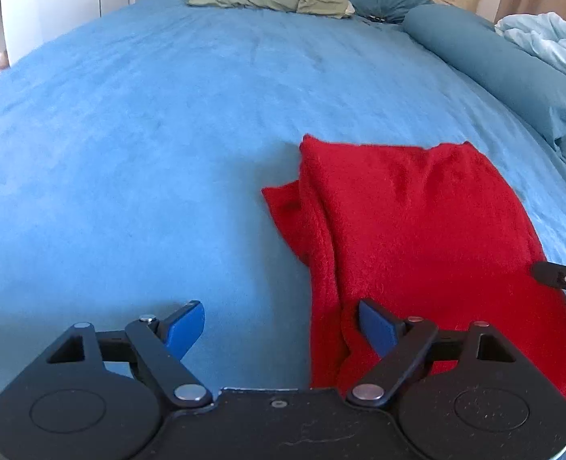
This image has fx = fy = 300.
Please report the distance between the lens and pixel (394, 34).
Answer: 84.1 centimetres from the camera.
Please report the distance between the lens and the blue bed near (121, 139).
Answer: 22.5 centimetres from the camera.
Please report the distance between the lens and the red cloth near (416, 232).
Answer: 17.9 centimetres from the camera.
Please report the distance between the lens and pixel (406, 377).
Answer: 6.5 centimetres from the camera.
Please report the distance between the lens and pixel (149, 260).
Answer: 15.2 centimetres from the camera.
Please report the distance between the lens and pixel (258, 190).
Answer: 20.2 centimetres from the camera.
